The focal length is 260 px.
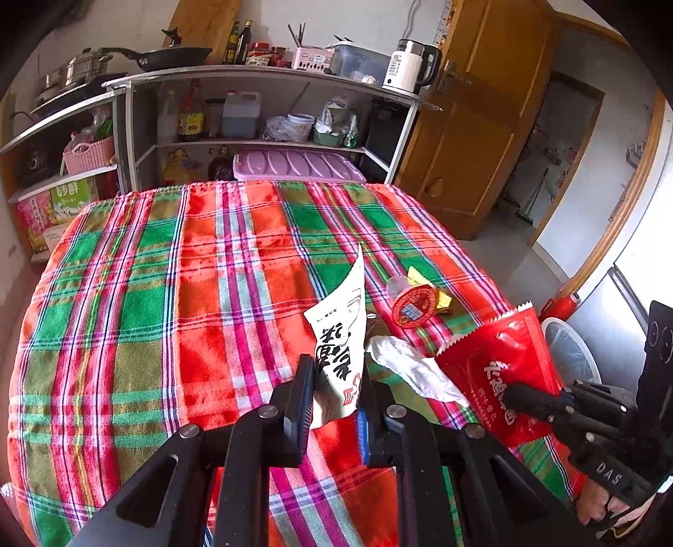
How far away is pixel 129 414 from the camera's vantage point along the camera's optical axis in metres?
0.117

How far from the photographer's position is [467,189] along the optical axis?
1268 millimetres

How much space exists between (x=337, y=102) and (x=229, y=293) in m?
0.999

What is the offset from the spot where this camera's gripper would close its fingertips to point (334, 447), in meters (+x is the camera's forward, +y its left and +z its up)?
(0.014, -0.001, -0.064)

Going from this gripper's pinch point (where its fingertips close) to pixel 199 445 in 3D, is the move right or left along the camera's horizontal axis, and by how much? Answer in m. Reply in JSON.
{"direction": "left", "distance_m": 0.040}

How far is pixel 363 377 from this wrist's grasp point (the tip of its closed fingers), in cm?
3.7

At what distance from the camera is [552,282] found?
5.578 feet

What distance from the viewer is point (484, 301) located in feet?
0.946

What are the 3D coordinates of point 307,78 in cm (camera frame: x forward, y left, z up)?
(65.1, 9.1, 73.3)

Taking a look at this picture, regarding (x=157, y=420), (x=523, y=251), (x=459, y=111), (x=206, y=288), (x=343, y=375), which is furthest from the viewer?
(x=523, y=251)

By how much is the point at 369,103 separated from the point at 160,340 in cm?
138.8

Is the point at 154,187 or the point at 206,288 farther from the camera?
the point at 154,187

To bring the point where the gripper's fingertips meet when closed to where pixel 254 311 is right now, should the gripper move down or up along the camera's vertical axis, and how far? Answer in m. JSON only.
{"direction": "up", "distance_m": 0.021}

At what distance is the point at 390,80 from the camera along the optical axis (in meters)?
0.671

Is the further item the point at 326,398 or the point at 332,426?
the point at 332,426

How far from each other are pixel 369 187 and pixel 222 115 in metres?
0.874

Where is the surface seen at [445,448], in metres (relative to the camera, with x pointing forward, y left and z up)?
(0.065, -0.035, -0.049)

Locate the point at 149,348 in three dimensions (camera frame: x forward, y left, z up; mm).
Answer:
(156, 140, -41)

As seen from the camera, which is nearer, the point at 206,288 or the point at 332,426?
the point at 332,426

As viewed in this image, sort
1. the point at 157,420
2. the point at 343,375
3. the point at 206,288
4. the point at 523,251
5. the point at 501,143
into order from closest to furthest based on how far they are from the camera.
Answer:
the point at 343,375, the point at 157,420, the point at 206,288, the point at 501,143, the point at 523,251

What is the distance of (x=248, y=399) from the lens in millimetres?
154

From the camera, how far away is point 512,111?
885 mm

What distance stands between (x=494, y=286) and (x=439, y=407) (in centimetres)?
22.6

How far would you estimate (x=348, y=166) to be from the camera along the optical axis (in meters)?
1.088

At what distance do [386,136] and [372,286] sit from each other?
3.532 feet

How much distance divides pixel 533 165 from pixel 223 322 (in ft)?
12.626

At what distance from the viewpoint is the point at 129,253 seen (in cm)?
21.2
